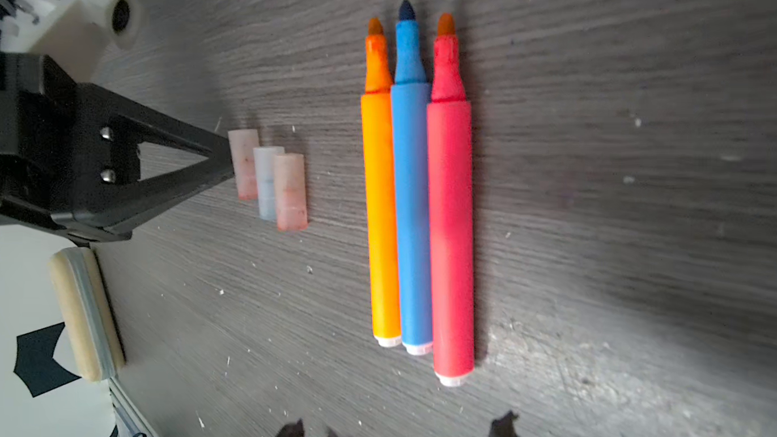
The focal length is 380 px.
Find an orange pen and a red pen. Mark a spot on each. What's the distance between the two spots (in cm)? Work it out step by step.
Orange pen: at (378, 76), depth ~ 14.2 cm
Red pen: at (449, 106), depth ~ 12.3 cm
Difference across the image ~ 2.9 cm
Depth difference = 14.2 - 12.3 = 1.9 cm
Total distance = sqrt(difference across the image**2 + depth difference**2) = sqrt(2.9**2 + 1.9**2) = 3.5 cm
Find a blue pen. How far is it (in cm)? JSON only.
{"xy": [412, 88], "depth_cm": 13.2}
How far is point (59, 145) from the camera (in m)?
0.184
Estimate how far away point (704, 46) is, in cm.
9.0
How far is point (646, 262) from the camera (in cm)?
10.7
